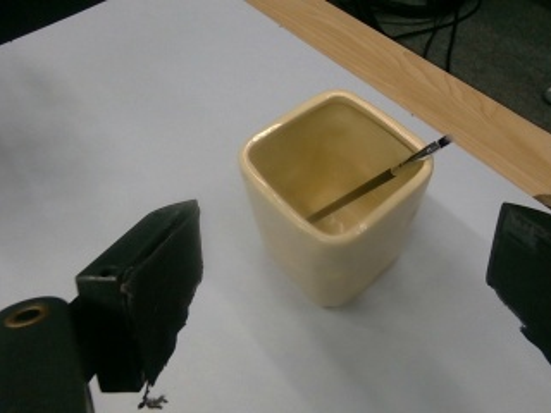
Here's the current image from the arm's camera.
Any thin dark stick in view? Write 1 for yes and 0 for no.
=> 1
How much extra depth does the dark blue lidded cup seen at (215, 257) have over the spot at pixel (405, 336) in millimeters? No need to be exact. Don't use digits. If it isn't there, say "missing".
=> missing
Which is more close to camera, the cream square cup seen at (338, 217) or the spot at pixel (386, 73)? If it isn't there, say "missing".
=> the cream square cup seen at (338, 217)
